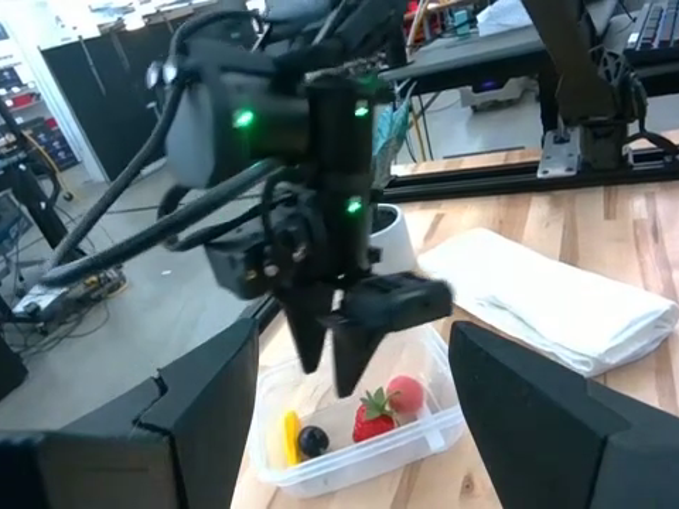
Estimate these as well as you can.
From the viewpoint of this photo, the berry near (405,389) is 0.384 metres away.
From the viewpoint of this photo, the strawberry near (374,422) is 0.365 metres away.
From the viewpoint of this photo, the cloth near (587,318) is 0.382 metres away.
The estimated width of the berry near (405,389) is 0.031 metres.
